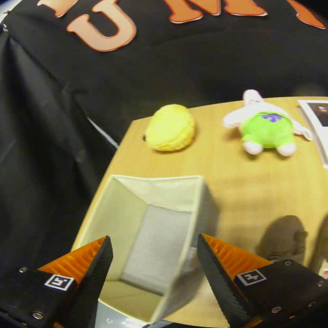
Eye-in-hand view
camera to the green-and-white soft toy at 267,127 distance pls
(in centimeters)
30.2 centimeters, roughly.
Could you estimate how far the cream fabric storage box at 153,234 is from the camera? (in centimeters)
Maybe 37.4 centimeters.
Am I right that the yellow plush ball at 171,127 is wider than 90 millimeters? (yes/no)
Yes
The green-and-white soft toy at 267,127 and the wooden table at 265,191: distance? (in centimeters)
My estimate is 15.7 centimeters.
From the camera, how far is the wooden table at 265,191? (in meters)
The depth is 0.317 meters.
